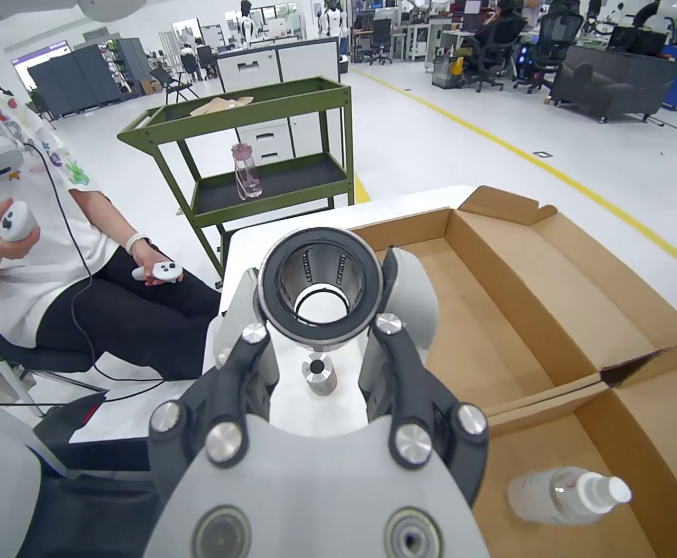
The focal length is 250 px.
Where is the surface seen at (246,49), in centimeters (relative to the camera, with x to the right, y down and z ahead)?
(-42.6, -112.0, 124.7)

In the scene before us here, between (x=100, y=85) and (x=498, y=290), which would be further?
(x=100, y=85)

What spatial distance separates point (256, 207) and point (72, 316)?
0.622 meters

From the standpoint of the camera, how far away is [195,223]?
3.035 feet

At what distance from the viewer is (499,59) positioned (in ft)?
10.240

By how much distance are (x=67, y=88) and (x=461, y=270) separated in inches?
242.09

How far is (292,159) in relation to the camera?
1209 mm

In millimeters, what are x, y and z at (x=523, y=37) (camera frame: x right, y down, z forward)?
(2613, -3090, 3036)

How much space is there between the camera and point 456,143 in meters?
2.173

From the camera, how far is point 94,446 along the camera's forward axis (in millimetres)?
521

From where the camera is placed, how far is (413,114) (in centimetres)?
281.3

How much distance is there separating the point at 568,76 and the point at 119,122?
18.941 feet

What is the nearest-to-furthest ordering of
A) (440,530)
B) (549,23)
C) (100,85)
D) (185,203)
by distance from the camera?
1. (440,530)
2. (185,203)
3. (549,23)
4. (100,85)

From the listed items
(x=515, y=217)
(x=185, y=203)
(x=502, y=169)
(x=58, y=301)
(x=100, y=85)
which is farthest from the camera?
(x=100, y=85)

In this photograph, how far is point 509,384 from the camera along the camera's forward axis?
0.298 meters

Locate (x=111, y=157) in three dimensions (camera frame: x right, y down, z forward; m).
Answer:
(-2.446, -1.244, 2.725)

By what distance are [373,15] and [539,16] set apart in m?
2.796

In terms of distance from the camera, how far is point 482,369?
0.315m

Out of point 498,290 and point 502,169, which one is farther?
point 502,169

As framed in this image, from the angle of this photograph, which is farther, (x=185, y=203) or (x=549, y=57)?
(x=549, y=57)

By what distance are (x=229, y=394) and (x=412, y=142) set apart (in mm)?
2646

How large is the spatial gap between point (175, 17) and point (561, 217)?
6.395m

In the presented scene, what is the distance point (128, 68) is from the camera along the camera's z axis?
12.610ft
